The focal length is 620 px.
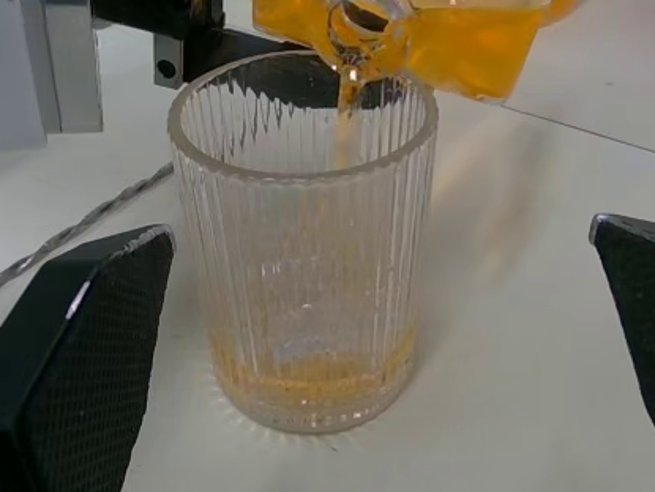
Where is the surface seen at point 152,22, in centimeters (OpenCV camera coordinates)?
(-5.0, -6.4, 17.1)

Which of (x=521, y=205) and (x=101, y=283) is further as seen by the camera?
(x=521, y=205)

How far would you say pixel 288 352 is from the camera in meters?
0.175

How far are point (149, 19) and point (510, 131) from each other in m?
0.208

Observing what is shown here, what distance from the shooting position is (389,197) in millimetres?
155

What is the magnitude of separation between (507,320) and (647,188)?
11.5 cm

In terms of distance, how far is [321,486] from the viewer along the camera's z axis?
0.176 meters

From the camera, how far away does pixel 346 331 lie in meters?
0.176

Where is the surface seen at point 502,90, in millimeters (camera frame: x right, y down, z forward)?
(57, -50, 197)

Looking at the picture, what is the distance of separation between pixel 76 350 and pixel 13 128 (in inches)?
3.43

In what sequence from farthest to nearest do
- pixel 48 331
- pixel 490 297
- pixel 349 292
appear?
pixel 490 297 > pixel 349 292 > pixel 48 331

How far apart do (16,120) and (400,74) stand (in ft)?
0.336

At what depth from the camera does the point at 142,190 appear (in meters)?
0.281

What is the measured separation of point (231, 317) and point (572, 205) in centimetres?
16.8

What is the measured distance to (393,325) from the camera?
18.8 cm

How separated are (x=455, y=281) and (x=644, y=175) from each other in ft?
0.403

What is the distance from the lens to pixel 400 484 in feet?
0.575

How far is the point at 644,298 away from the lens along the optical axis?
0.089m

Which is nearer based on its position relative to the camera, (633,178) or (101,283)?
(101,283)

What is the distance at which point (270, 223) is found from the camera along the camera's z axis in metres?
0.144

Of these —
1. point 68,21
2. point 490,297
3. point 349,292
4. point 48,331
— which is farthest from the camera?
point 490,297

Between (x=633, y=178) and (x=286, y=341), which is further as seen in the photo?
(x=633, y=178)

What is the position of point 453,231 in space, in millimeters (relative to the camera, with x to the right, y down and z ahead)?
(52, -6, 255)
